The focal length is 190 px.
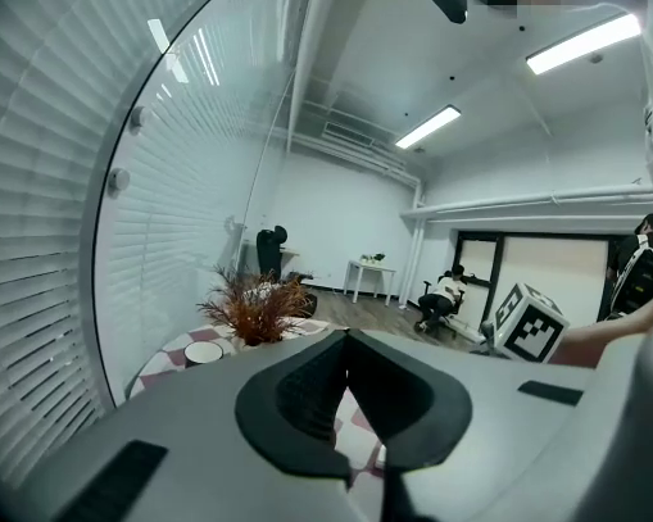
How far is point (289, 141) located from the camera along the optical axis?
2.699 m

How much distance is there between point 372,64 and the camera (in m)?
1.721

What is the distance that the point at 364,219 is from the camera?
400.2cm

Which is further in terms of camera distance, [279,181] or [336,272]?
[336,272]

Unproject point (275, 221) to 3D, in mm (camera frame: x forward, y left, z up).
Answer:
(3581, 978, 740)

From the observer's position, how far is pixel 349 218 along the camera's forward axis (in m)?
3.923

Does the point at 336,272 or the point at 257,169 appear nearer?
the point at 257,169

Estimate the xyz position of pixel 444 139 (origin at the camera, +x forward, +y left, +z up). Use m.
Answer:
(2.778, -2.171, 2.228)

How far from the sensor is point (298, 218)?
12.084 feet

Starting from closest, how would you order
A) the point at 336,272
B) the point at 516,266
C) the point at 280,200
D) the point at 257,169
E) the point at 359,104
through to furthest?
the point at 257,169, the point at 516,266, the point at 359,104, the point at 280,200, the point at 336,272

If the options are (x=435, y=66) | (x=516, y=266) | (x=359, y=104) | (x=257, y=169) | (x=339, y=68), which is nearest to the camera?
(x=257, y=169)

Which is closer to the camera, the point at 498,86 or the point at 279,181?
the point at 498,86

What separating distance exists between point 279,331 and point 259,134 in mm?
1096

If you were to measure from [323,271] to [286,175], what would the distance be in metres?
2.051

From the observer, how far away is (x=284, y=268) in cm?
377.7

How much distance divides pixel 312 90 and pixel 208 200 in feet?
10.288

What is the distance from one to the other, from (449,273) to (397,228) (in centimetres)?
159.8

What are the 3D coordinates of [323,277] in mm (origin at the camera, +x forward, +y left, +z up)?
(4000, 55, -345)

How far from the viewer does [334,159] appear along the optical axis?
367.0 cm

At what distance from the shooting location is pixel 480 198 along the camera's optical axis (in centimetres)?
255.5

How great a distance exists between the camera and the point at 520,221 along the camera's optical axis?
187.4 centimetres

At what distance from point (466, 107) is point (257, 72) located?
9.919ft

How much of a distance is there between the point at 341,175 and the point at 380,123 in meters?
1.274
